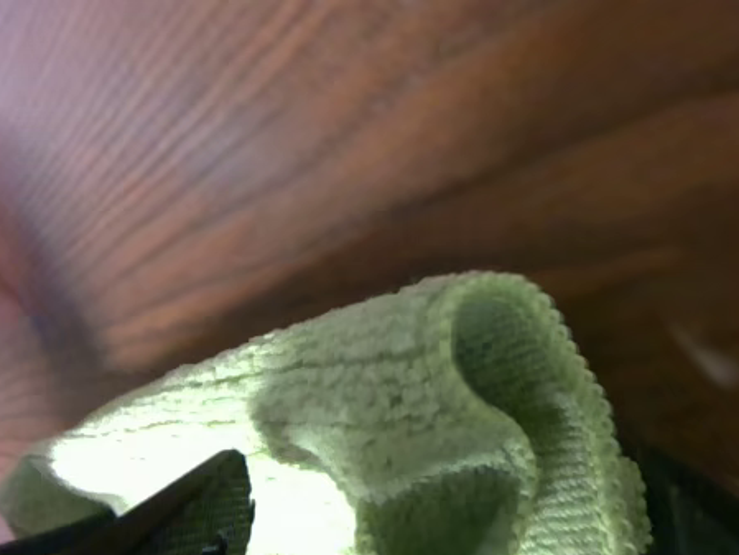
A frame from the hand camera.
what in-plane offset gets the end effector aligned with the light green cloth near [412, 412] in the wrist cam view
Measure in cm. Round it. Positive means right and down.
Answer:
[0, -2]
